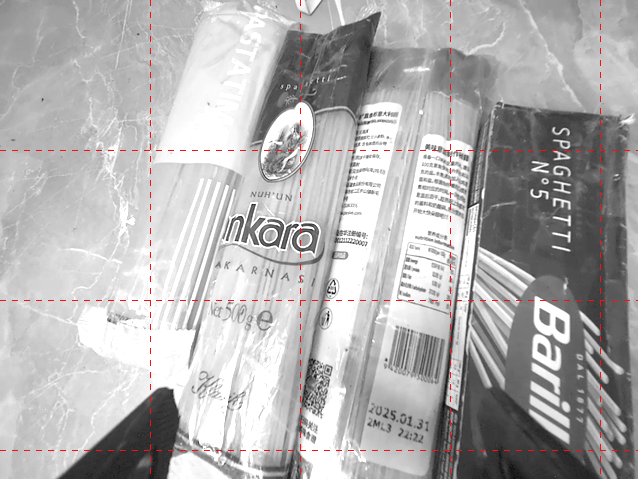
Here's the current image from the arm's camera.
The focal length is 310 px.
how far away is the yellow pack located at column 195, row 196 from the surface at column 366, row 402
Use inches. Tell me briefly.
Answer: Best guess: 5.9 inches.
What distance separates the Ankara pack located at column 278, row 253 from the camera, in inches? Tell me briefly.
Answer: Around 7.0 inches.
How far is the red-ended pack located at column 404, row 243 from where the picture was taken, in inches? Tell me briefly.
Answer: 6.7 inches from the camera.
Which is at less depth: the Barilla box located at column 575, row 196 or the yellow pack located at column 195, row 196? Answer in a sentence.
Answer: The Barilla box is the nearer one.
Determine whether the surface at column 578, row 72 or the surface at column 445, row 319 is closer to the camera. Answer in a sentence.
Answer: The surface at column 445, row 319 is closest.
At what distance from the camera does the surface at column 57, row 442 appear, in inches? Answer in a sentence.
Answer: Its depth is about 8.7 inches.
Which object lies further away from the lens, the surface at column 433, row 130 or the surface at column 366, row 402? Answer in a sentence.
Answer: The surface at column 433, row 130, it's more distant.
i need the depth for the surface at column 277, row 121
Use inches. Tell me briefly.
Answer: Close to 8.2 inches.
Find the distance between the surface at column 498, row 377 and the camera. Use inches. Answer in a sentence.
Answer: I'd estimate 5.4 inches.
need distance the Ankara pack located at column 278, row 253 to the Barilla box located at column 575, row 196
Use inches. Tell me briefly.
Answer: Around 6.1 inches, point to point.
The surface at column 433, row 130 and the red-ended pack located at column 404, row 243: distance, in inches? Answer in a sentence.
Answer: They're about 2.7 inches apart.
